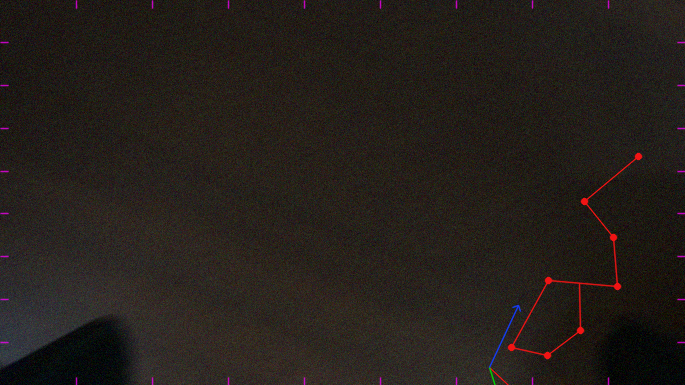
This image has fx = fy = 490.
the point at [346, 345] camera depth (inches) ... 13.6
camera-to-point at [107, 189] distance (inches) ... 13.6
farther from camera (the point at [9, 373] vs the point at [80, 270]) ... point at [80, 270]
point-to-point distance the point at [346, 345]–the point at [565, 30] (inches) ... 11.5
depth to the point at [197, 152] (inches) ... 13.8
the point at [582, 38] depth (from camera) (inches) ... 14.4
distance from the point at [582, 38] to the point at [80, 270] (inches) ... 16.0
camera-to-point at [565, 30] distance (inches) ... 14.4
